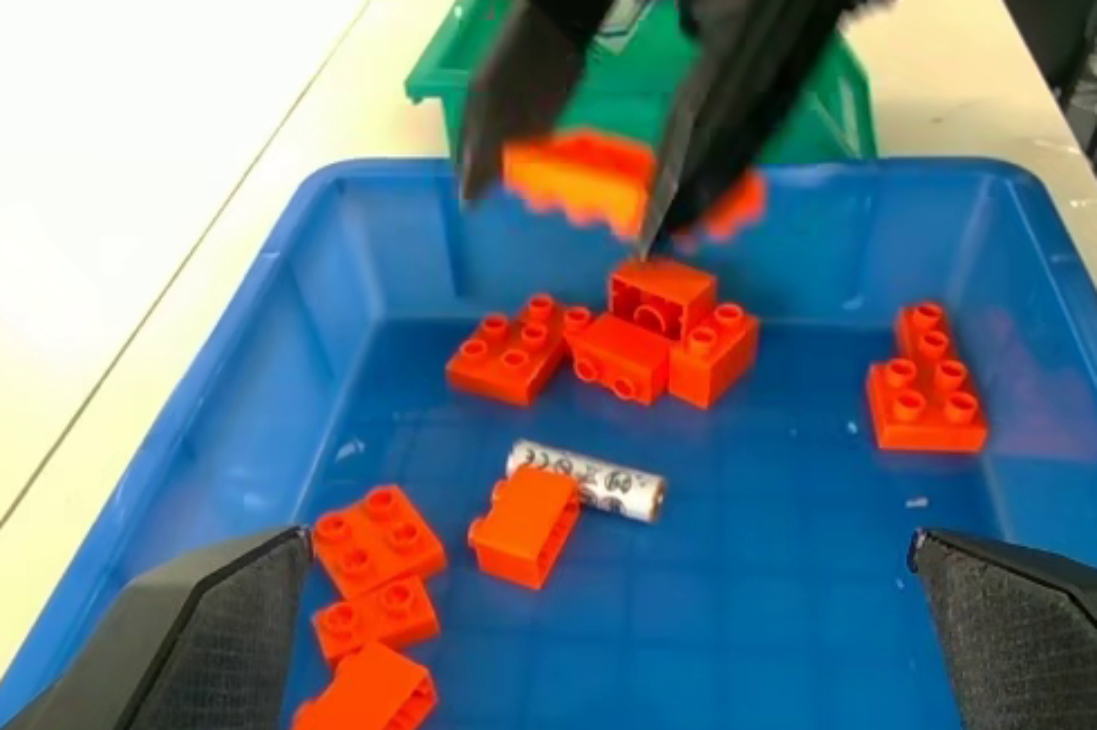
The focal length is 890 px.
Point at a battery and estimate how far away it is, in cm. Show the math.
Location: (587, 480)
Opposite edges: (507, 460), (660, 501)
Size in pixels = sqrt((660 - 507)^2 + (501 - 460)^2) = 158 px
True size: about 4.7 cm
Depth = focal length * true size / size in pixels = 890 * 4.7 / 158 = 26.5 cm
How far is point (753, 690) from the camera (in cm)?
21.8
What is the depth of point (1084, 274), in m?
0.231
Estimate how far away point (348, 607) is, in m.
0.228
